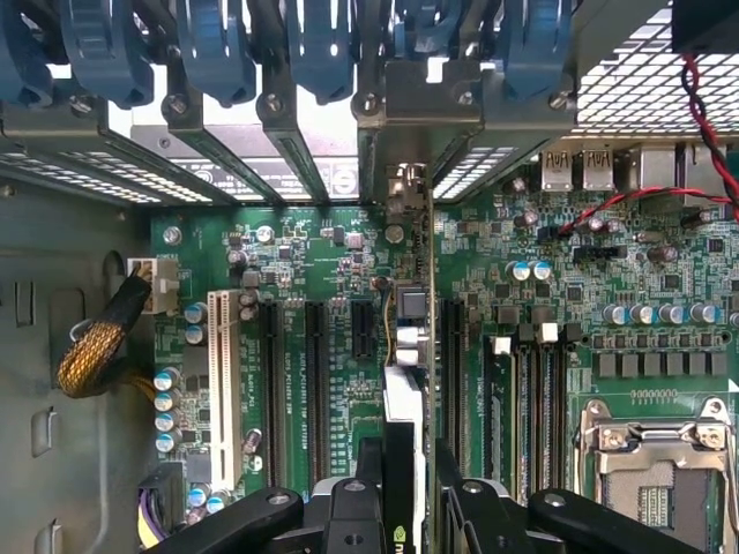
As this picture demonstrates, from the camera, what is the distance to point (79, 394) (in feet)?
0.478

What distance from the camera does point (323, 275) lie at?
208 millimetres

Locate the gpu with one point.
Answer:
(407, 347)

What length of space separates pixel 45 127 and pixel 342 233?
12.6 centimetres

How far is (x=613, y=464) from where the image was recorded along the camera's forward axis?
20.5cm

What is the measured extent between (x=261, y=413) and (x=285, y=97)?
6.02 inches

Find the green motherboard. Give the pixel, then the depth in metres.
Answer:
(325, 264), 0.207 metres

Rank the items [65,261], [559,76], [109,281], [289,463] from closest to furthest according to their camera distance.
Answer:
[559,76] → [65,261] → [109,281] → [289,463]

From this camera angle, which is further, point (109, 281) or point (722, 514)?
point (722, 514)

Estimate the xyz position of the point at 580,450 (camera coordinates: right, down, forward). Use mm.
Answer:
(98, 78, 208)

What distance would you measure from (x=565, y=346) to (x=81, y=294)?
7.94 inches

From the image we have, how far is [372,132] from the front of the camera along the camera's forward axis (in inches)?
3.97

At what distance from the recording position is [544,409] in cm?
20.8

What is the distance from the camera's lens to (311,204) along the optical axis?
207 mm

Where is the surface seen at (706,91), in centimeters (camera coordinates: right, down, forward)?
(9.7, -5.5, 12.9)

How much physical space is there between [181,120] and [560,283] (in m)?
0.174

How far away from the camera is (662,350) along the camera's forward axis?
20.9 centimetres

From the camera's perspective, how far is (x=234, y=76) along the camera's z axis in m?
0.085

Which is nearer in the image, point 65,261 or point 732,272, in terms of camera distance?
point 65,261
